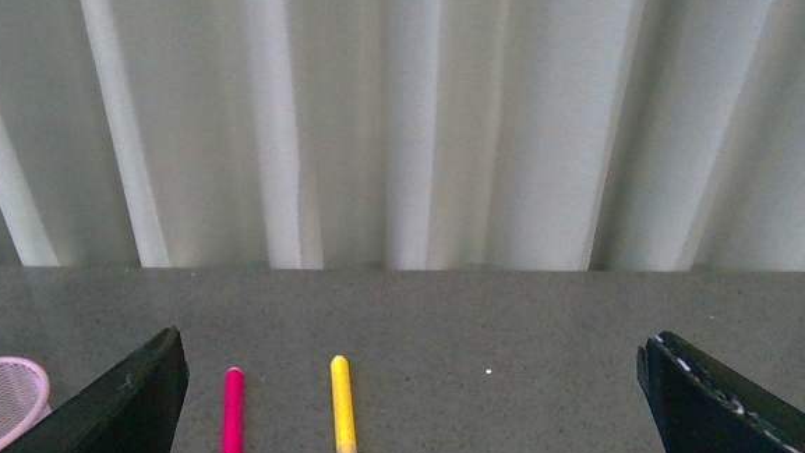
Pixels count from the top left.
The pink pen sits 0.38 meters from the gripper's fingertips.
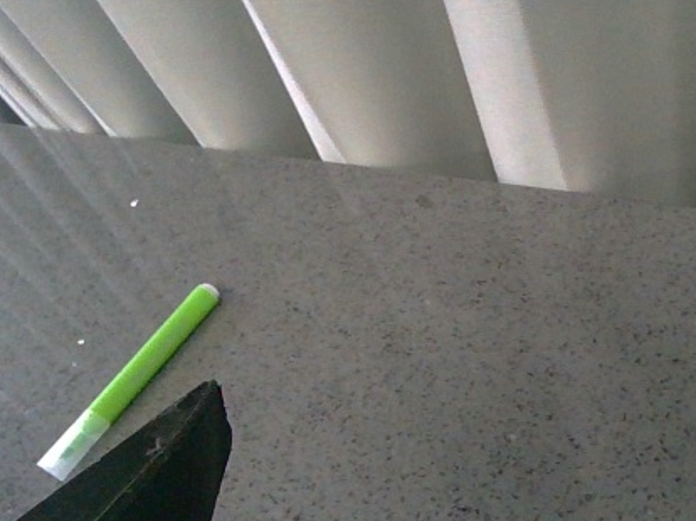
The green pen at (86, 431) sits 0.34 meters from the gripper's fingertips.
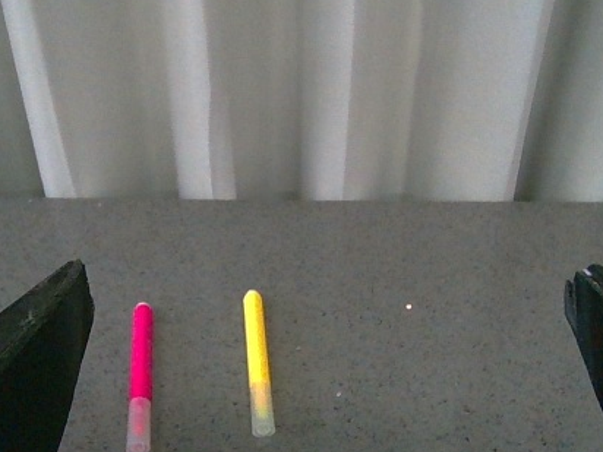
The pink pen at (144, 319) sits 0.41 meters from the gripper's fingertips.
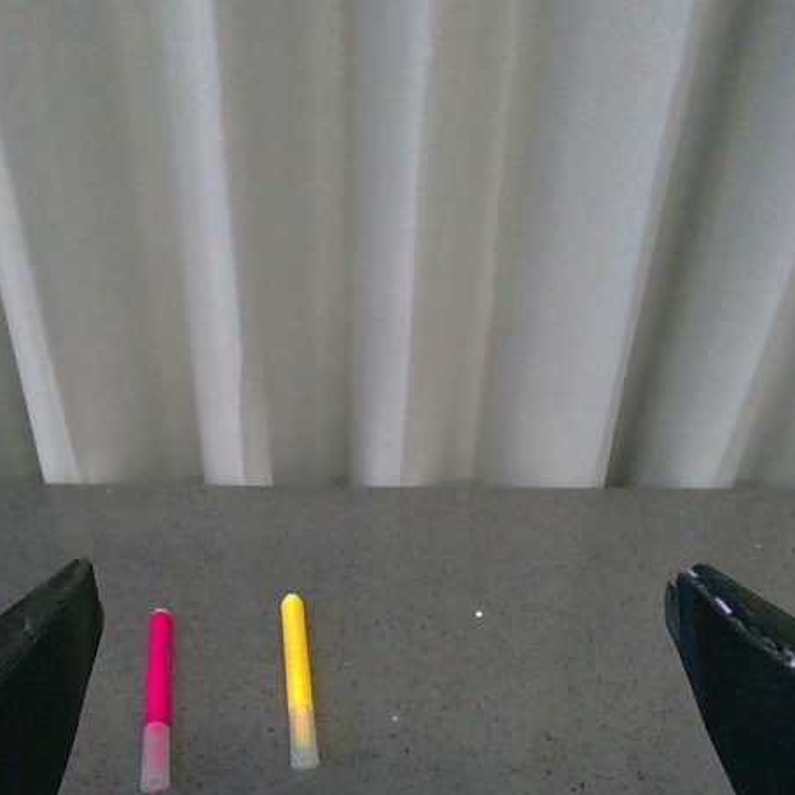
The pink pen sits 0.38 meters from the gripper's fingertips.
